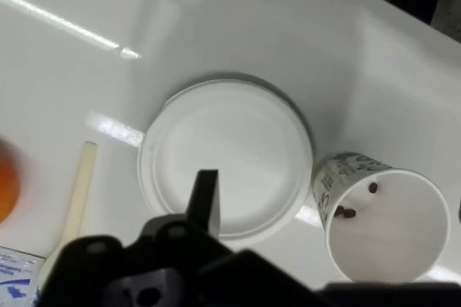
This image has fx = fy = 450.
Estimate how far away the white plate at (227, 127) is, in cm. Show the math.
Real span ≈ 14.8 cm
Edges: (152, 124), (307, 194)
Apparent span = √((307 − 152)² + (194 − 124)²) = 170 px
Distance = focal length × real span / apparent span = 450 × 14.8 / 170 = 39.2 cm
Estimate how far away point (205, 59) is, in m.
0.382
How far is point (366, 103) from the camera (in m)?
0.403
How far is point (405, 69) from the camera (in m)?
0.401
